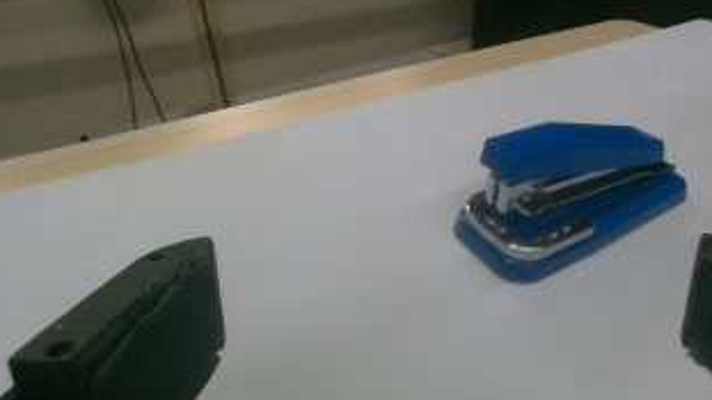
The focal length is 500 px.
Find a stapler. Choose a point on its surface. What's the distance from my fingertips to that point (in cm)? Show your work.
Where the fingertips would meet: pixel (443, 257), depth ≈ 11.4 cm
Stapler: pixel (584, 181), depth ≈ 25.2 cm
Ahead = object depth - fingertip depth = 25.2 - 11.4 = 13.8 cm
Right of the fingertips ≈ 8.4 cm
Down from the fingertips ≈ -2.9 cm
Straight-line distance = √(ahead² + right² + down²) = √(13.8² + 8.4² + (-2.9)²) = 16.4 cm
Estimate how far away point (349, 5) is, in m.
1.48
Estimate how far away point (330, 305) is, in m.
0.22
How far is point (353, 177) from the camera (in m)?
0.31
